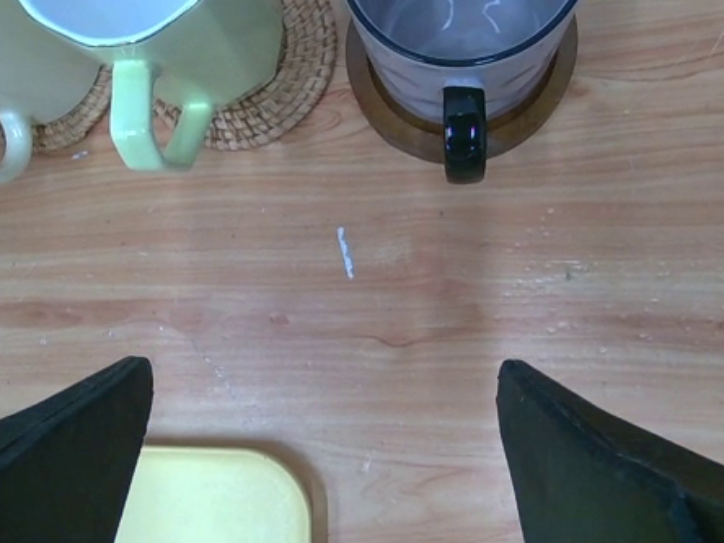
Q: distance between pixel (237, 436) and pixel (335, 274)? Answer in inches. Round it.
4
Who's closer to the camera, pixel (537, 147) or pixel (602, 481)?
pixel (602, 481)
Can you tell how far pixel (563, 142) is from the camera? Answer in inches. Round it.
12
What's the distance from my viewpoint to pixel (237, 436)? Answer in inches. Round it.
13
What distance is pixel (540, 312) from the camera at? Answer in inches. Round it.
12
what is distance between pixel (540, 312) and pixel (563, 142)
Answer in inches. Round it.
3
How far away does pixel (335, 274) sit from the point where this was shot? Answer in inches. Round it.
12
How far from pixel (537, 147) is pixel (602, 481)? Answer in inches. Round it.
9
